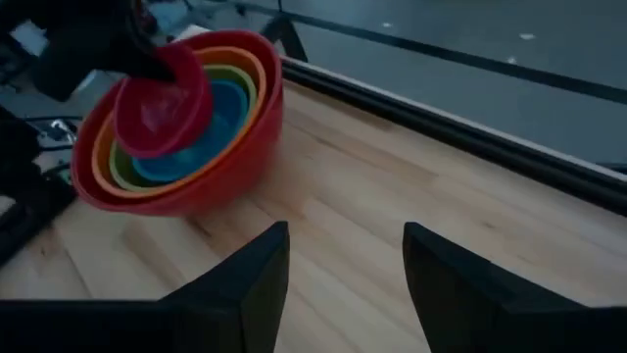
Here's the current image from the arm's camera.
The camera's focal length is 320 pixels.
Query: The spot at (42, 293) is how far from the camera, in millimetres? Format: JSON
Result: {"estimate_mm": 390}
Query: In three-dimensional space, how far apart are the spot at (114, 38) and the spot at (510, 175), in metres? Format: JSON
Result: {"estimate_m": 0.383}
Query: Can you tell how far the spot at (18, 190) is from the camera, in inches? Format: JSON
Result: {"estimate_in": 16.9}
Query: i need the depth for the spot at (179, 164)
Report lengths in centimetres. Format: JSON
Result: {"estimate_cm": 33.1}
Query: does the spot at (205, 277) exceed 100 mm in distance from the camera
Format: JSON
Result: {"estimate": false}
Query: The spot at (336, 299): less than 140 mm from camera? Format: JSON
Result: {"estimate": false}
